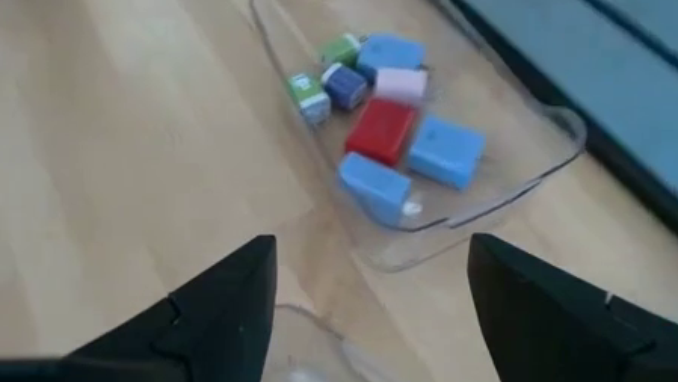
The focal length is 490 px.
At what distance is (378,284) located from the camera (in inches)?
15.42

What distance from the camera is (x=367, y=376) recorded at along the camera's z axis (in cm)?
35.9

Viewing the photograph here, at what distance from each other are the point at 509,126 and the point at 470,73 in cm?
7.2

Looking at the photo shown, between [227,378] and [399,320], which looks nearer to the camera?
[227,378]

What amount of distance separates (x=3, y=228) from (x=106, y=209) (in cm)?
8.4

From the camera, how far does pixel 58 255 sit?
1.300 feet

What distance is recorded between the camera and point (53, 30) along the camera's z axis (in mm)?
517

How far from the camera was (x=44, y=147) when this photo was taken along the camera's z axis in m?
0.446

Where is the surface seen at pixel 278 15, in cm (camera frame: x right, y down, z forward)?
(-6.7, -19.3, 53.3)

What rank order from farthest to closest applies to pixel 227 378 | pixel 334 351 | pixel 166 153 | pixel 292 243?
pixel 166 153 → pixel 292 243 → pixel 334 351 → pixel 227 378

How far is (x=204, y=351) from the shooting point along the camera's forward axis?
6.3 centimetres

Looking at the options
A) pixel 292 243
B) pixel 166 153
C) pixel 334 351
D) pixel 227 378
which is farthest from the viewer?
pixel 166 153

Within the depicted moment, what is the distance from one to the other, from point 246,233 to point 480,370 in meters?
0.210

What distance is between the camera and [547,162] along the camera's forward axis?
44.8 cm

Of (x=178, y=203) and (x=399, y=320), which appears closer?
(x=399, y=320)

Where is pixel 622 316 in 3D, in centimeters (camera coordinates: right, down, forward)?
(3.9, 1.7, 6.9)

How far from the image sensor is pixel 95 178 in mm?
432

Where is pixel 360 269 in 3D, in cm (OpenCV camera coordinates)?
(1.7, 6.3, 39.8)

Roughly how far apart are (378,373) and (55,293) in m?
0.256

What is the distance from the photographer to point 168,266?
394mm

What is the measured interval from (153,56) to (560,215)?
0.423 m

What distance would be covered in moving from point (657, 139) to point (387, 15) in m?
1.331
